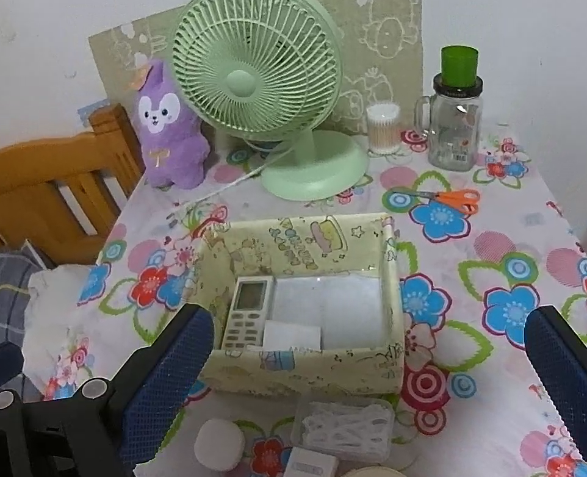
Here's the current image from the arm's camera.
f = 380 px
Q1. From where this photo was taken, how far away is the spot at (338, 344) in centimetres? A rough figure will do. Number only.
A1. 37

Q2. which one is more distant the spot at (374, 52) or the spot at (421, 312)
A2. spot at (374, 52)

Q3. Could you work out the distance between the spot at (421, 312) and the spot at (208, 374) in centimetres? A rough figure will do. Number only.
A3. 23

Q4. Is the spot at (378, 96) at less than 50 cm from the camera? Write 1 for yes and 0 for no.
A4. 0

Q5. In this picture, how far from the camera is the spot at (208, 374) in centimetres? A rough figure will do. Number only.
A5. 33

